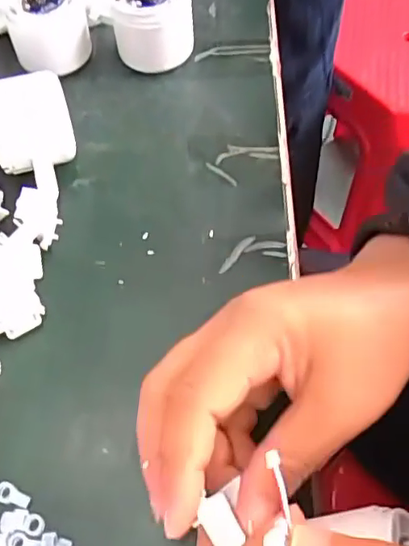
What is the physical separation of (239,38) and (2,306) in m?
0.274

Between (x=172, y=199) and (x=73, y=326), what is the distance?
0.336 ft

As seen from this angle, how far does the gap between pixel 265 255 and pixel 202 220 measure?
0.046m

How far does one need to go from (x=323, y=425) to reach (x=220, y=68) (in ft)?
0.970

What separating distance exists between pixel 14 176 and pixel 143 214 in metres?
0.091

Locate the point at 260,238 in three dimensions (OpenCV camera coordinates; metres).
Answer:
(0.033, -0.021, 0.337)

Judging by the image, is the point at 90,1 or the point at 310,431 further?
the point at 90,1

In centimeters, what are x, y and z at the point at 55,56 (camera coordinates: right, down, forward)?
(-11.0, -15.9, 40.1)

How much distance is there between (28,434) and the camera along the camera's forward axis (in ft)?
0.935

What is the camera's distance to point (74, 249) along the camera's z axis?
338mm

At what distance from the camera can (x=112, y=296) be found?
323 mm

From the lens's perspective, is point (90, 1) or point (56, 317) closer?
point (56, 317)

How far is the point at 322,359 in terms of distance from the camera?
0.723 feet

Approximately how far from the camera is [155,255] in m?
0.336

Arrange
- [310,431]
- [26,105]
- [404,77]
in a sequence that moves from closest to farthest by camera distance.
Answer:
[310,431]
[26,105]
[404,77]

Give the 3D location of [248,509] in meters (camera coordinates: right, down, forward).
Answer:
(0.016, 0.087, 0.215)

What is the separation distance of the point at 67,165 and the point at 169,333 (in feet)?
0.449

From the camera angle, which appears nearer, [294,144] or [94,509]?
[94,509]

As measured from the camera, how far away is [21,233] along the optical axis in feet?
1.057

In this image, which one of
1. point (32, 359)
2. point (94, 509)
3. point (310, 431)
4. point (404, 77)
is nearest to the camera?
point (310, 431)

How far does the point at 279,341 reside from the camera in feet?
0.713

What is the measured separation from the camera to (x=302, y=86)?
0.809m

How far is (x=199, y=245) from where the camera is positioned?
33.8 cm
